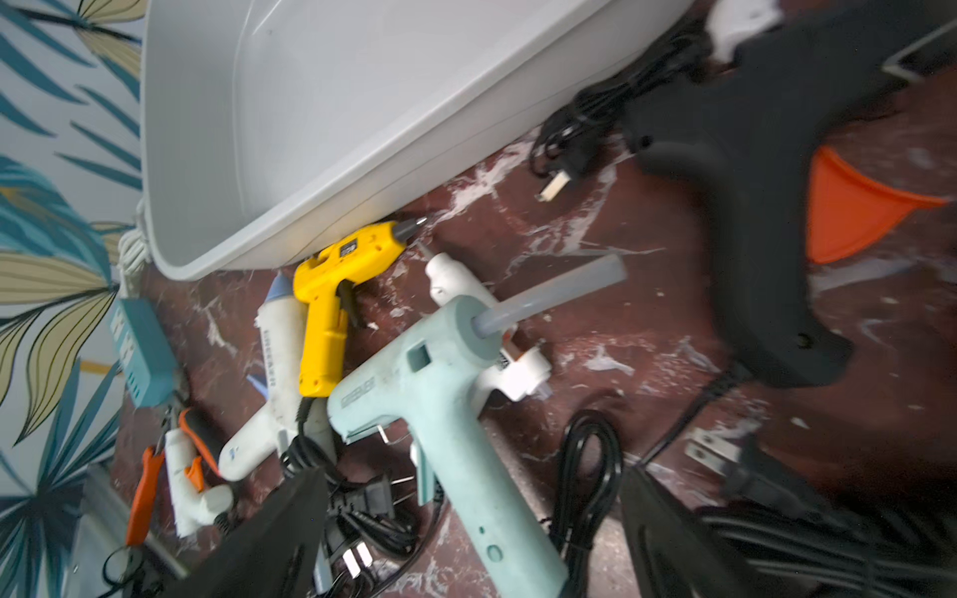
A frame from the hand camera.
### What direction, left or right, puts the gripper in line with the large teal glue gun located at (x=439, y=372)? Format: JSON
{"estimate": "left"}

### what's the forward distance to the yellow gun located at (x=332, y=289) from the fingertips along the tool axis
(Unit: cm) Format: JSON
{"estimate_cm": 18.2}

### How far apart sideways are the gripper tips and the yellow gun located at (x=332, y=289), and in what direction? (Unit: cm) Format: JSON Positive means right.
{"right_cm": -11.4}

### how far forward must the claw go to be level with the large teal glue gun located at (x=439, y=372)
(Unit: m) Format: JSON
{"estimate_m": 0.079}

